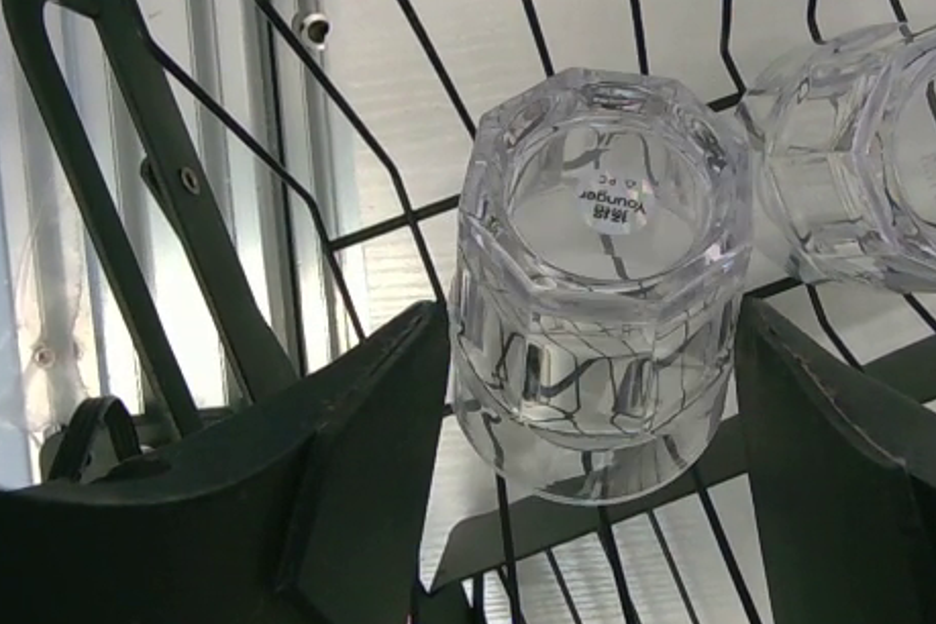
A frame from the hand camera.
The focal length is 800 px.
How far left or right of the fingertips is the dish rack at (547, 604)? [millimetres] Answer in JSON. Positive means right.
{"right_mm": -13}
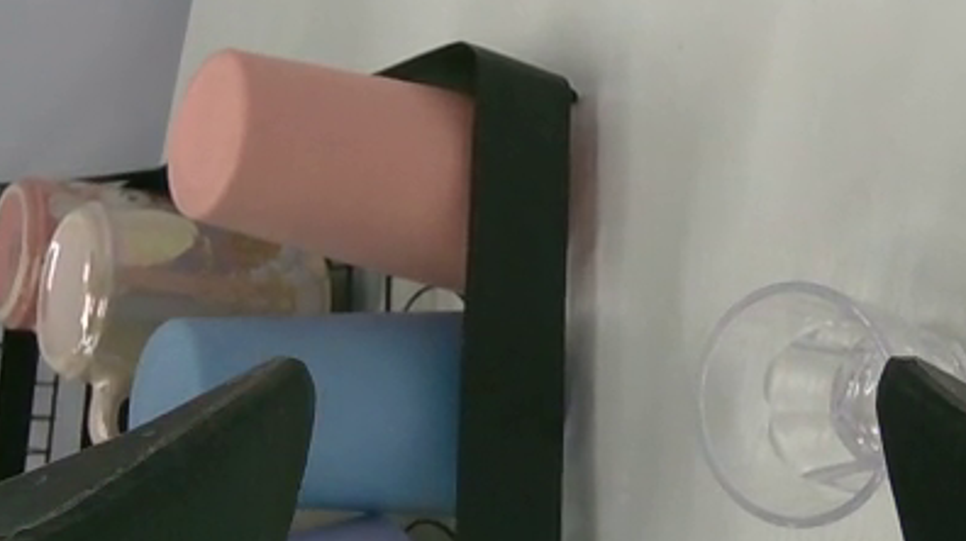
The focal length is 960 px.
How far left or right of the fingertips is the mug at (125, 269)? [millimetres] Answer in JSON. Positive means right.
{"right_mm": -217}
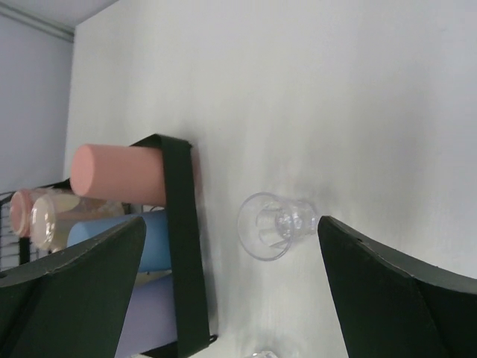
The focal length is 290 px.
How far left or right of the fingertips is the pale pink cup at (127, 174)? [millimetres] Answer in JSON. Positive means right.
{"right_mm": -126}
